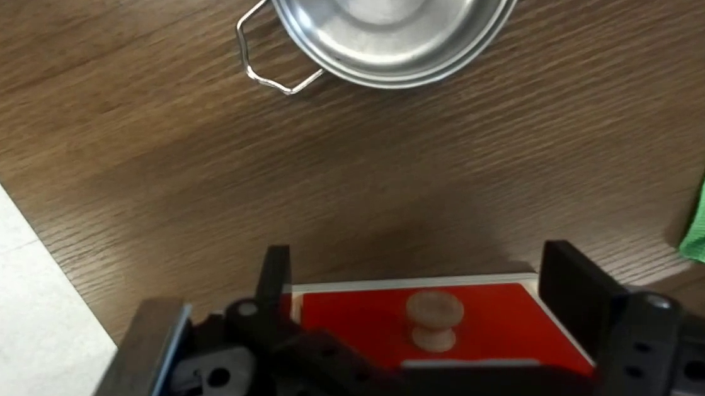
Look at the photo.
- Roughly how far is pixel [610, 59] from pixel [673, 224] in the actual scene? Tell me briefly.
- About 3.9 inches, straight-line.
- Say how far pixel [72, 51] is from pixel [683, 131]. Tell me briefly.
- I'd say 11.5 inches.
- How far back from the lens is pixel [683, 131]? Tell me briefly.
- Approximately 9.1 inches.
- Camera-to-pixel [72, 51] range? Tell me briefly.
- About 8.2 inches.
- Would you say pixel [198, 274] lies more than 4.4 inches from where the camera is?
- yes
- What depth does the camera see pixel [673, 224] at? Tell me briefly.
- The camera is 9.8 inches from pixel [673, 224].
- How long would a straight line from pixel [198, 274] to pixel [258, 252] be? Tell me briefly.
- ~1.4 inches
